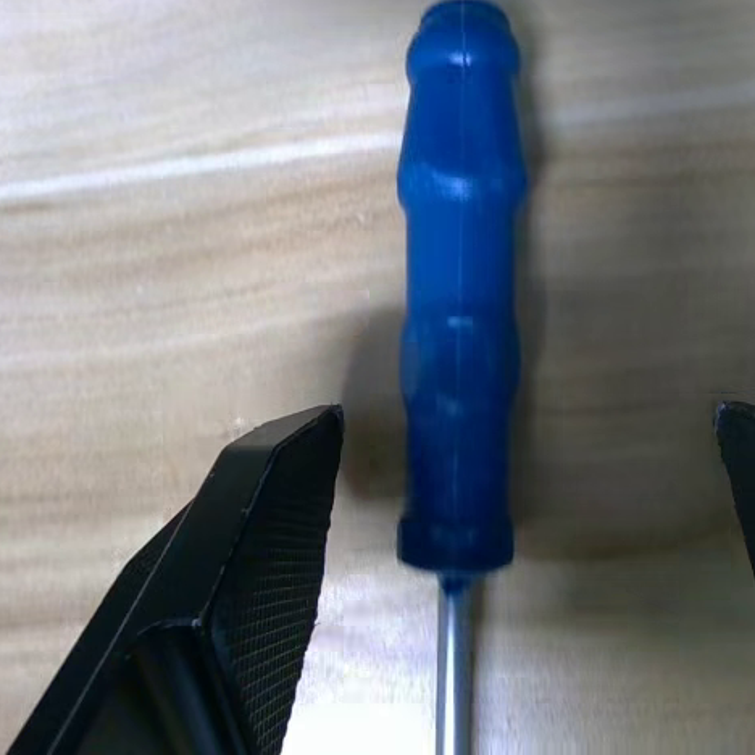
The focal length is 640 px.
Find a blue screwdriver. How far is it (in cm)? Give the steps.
Pixel: (460, 289)
Edges: (400, 375), (517, 375)
Size in the image = 517 − 400 = 117 px
Physical size ≈ 1.8 cm
Depth = focal length × physical size ÷ size in the image = 640 × 1.8 ÷ 117 = 9.8 cm
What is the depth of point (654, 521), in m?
0.104
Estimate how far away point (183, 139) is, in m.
0.120
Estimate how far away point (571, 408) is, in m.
0.108
